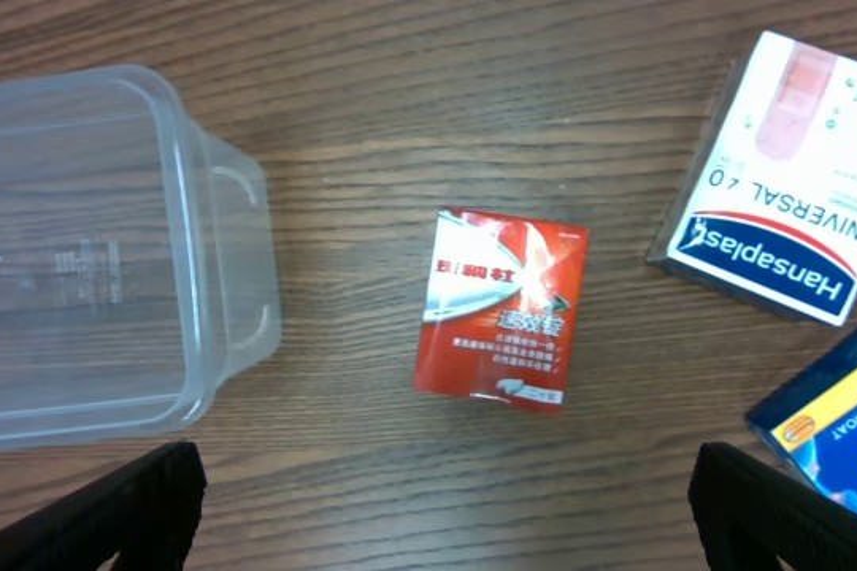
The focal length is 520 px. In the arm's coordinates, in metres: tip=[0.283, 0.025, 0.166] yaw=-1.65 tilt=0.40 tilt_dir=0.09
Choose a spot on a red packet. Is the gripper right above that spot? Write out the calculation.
Red packet: pixel (502, 310)
Going straight down, the gripper lands at: (463, 347)
Offset right in the picture: about 0.018 m
Offset up in the picture: about 0.018 m
Picture right, in the arm's axes = (cos(yaw), sin(yaw)) = (cos(-1.65), sin(-1.65)) = (-0.079, -0.997)
Picture up, in the arm's axes = (-sin(yaw), cos(yaw)) = (0.997, -0.079)
Move = offset right * picture right + offset up * picture up = 0.018 * (-0.079, -0.997) + 0.018 * (0.997, -0.079) = (0.017, -0.019) m
New position = tip + move = (0.283, 0.025) + (0.017, -0.019) = (0.300, 0.006) m
Distance to move = sqrt(0.017^2 + (-0.019)^2) = 0.025 m
Lined up (within 0.02 m)? 0.025 >= 0.02, so no
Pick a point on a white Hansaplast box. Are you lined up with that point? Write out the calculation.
White Hansaplast box: pixel (784, 181)
Going straight down, the gripper lands at: (463, 347)
Offset right in the picture: about 0.137 m
Offset up in the picture: about 0.075 m
Picture right, in the arm's axes = (cos(yaw), sin(yaw)) = (cos(-1.65), sin(-1.65)) = (-0.079, -0.997)
Picture up, in the arm's axes = (-sin(yaw), cos(yaw)) = (0.997, -0.079)
Move = offset right * picture right + offset up * picture up = 0.137 * (-0.079, -0.997) + 0.075 * (0.997, -0.079) = (0.064, -0.143) m
New position = tip + move = (0.283, 0.025) + (0.064, -0.143) = (0.347, -0.118) m
Distance to move = sqrt(0.064^2 + (-0.143)^2) = 0.157 m
Lined up (within 0.02 m)? 0.157 >= 0.02, so no
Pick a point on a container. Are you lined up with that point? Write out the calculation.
Container: pixel (229, 318)
Going straight down, the gripper lands at: (463, 347)
Offset right in the picture: about -0.097 m
Offset up in the picture: about 0.016 m
Picture right, in the arm's axes = (cos(yaw), sin(yaw)) = (cos(-1.65), sin(-1.65)) = (-0.079, -0.997)
Picture up, in the arm's axes = (-sin(yaw), cos(yaw)) = (0.997, -0.079)
Move = offset right * picture right + offset up * picture up = -0.097 * (-0.079, -0.997) + 0.016 * (0.997, -0.079) = (0.024, 0.095) m
New position = tip + move = (0.283, 0.025) + (0.024, 0.095) = (0.307, 0.120) m
Distance to move = sqrt(0.024^2 + 0.095^2) = 0.098 m
Lined up (within 0.02 m)? 0.098 >= 0.02, so no
